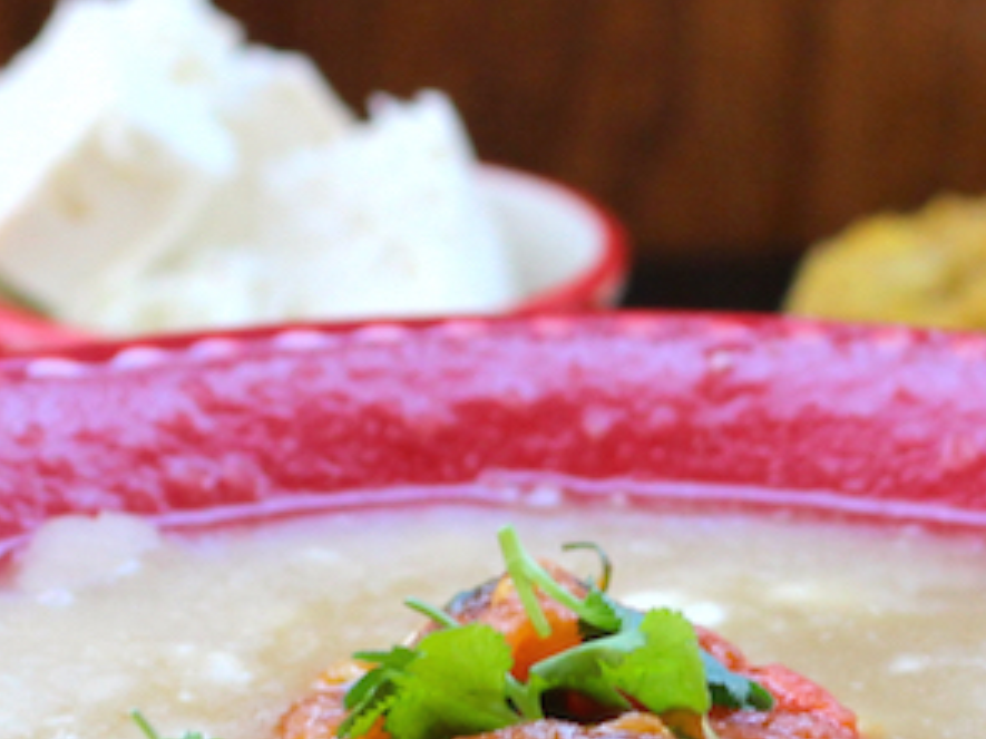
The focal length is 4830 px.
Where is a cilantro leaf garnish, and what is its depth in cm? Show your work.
Pixel: (579, 670)
Edge pixels: (345, 690), (757, 680)
Span in pixels = √((757 − 345)² + (690 − 680)²) = 412 px
Real span ≈ 3.6 cm
Distance = focal length × real span ÷ span in pixels = 4830 × 3.6 ÷ 412 = 42.2 cm
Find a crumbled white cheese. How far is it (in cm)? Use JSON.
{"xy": [208, 182], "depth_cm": 60.0}
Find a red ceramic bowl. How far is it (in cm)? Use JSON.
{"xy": [519, 212], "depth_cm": 63.8}
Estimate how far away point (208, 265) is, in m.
0.600
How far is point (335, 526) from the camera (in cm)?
48.8
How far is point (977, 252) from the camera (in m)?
0.668
